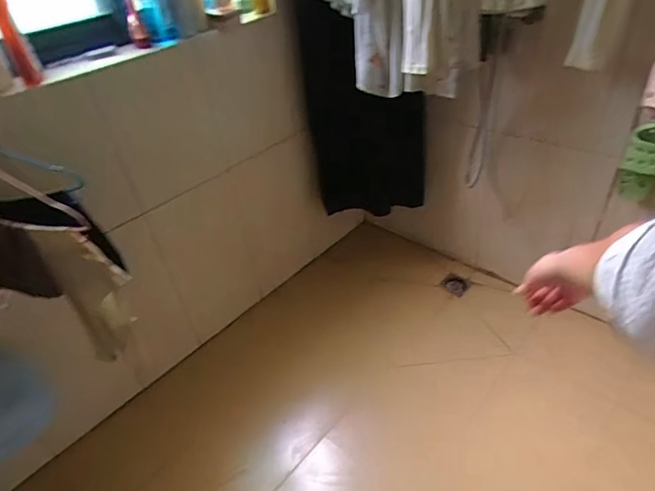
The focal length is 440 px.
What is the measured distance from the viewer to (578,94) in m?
1.090

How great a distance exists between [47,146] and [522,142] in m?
1.229

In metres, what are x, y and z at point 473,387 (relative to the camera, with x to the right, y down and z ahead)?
(0.457, 0.445, 1.380)

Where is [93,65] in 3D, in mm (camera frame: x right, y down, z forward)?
(-571, -441, 1079)

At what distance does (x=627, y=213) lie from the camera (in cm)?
126.0

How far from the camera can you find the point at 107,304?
0.807m

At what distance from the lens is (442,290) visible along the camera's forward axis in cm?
167.7

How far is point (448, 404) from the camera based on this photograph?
53.26 inches

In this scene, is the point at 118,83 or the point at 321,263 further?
the point at 321,263

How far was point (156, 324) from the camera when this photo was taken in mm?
1422

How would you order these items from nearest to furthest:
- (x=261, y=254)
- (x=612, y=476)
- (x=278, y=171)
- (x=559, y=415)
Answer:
1. (x=612, y=476)
2. (x=559, y=415)
3. (x=278, y=171)
4. (x=261, y=254)

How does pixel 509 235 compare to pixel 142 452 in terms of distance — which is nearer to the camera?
pixel 142 452

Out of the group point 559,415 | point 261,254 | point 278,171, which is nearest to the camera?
point 559,415

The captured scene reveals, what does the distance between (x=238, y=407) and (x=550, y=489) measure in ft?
2.884

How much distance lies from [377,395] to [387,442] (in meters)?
0.140

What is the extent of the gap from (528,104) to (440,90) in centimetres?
22.4

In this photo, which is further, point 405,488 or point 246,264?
point 246,264

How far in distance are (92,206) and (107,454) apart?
2.401ft

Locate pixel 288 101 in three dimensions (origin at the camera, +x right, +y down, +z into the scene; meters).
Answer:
(-0.130, -0.486, 1.491)

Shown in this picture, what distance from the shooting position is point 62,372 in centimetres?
128.3

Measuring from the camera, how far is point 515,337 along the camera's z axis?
57.31 inches

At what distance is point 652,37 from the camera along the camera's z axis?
986 mm

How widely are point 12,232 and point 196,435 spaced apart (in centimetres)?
79.2
